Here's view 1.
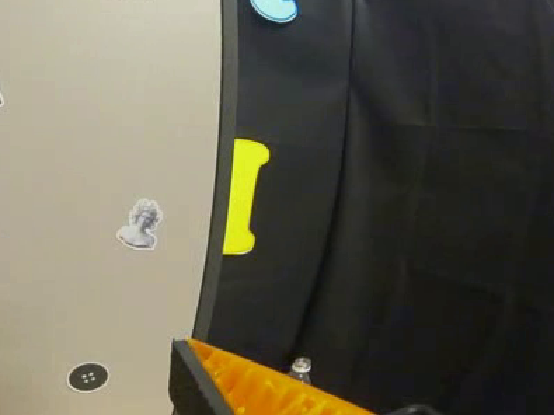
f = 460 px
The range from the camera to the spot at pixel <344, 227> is 1.4 metres.
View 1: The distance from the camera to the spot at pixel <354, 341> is 1.3 metres.
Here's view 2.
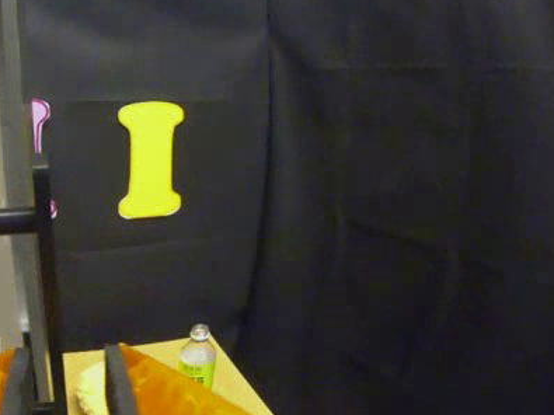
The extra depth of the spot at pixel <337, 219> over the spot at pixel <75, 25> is 0.3 metres.
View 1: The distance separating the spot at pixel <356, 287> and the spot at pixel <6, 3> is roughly 1.2 metres.
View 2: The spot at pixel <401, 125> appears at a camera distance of 1.1 metres.
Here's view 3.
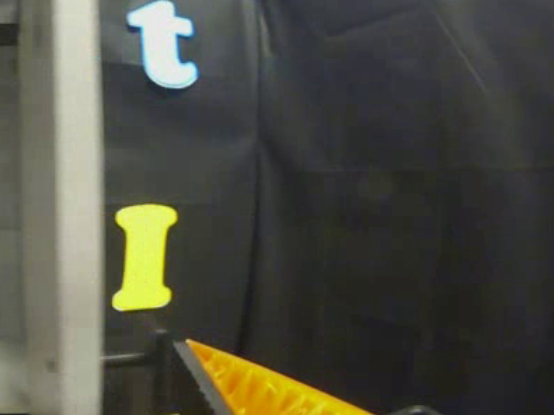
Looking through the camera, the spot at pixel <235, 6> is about 1.4 metres away.
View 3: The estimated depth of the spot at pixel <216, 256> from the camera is 1.4 metres.
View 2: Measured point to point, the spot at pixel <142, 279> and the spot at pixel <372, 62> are 0.9 metres apart.
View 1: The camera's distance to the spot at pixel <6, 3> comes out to 0.3 metres.
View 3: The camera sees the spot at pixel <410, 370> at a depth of 1.0 metres.
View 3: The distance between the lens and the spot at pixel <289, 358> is 1.3 metres.
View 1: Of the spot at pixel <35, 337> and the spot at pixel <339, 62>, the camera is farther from the spot at pixel <339, 62>.
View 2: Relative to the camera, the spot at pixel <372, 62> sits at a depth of 1.1 metres.
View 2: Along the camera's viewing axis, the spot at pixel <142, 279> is 1.2 metres out.
